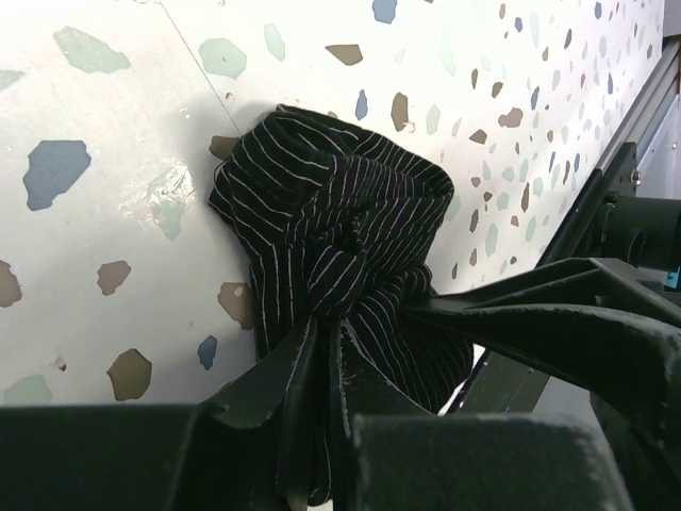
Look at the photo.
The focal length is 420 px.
* **range to the point at (x=442, y=300):** 17 cm
* **distance from camera to the point at (x=504, y=69):** 24 cm
* **distance the point at (x=93, y=296) to the point at (x=302, y=204):** 6 cm
* **the point at (x=504, y=69) distance from the point at (x=442, y=300):** 15 cm
* **distance camera to the point at (x=81, y=202):** 11 cm
* **the point at (x=302, y=204) distance to camera:** 13 cm
